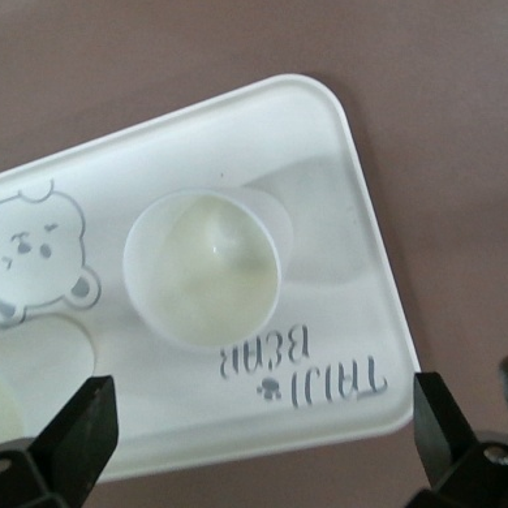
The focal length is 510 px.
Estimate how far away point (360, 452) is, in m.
0.32
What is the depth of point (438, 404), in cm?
12.7
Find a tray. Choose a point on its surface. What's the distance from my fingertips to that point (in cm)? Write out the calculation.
Where the fingertips would meet: pixel (264, 381), depth ≈ 16.4 cm
Tray: pixel (324, 377), depth ≈ 31.7 cm
Ahead = object depth − fingertip depth = 31.7 − 16.4 = 15.3 cm
Right of the fingertips ≈ 2.8 cm
Down from the fingertips ≈ 5.3 cm
Distance = √(ahead² + right² + down²) = √(15.3² + 2.8² + 5.3²) = 16.4 cm
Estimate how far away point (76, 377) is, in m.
0.32
